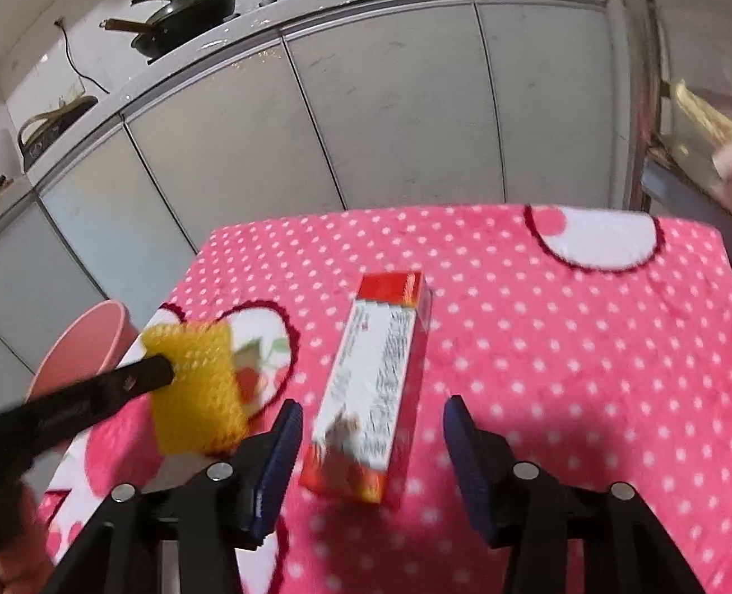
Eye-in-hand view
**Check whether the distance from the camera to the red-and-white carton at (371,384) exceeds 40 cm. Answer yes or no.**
no

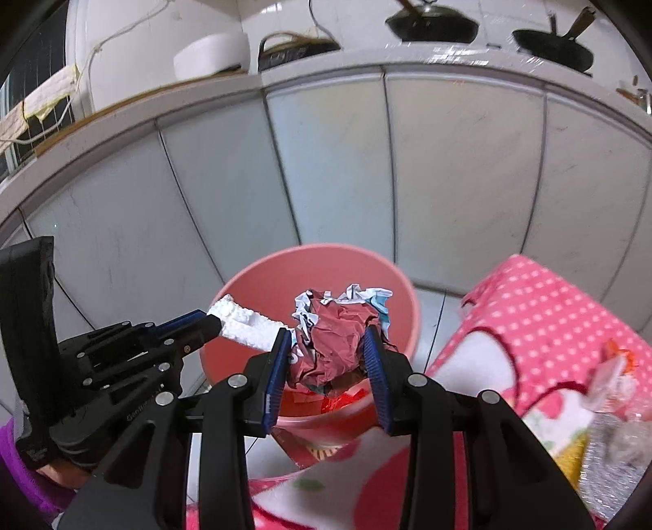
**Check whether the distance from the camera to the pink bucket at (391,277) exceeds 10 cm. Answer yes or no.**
yes

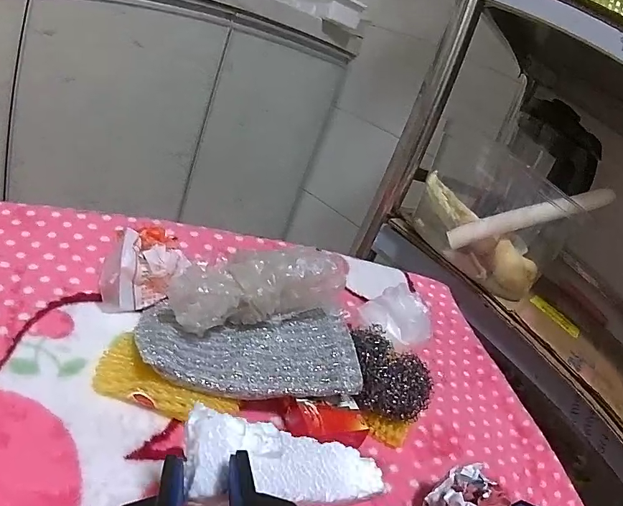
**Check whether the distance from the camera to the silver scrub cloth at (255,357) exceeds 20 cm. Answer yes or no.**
yes

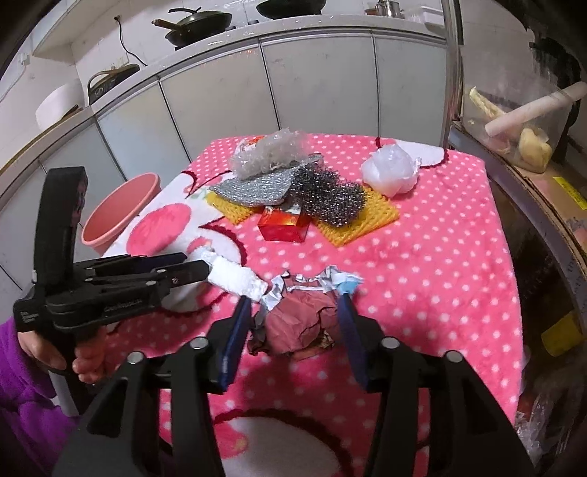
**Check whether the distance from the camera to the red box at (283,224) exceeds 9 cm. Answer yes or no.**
yes

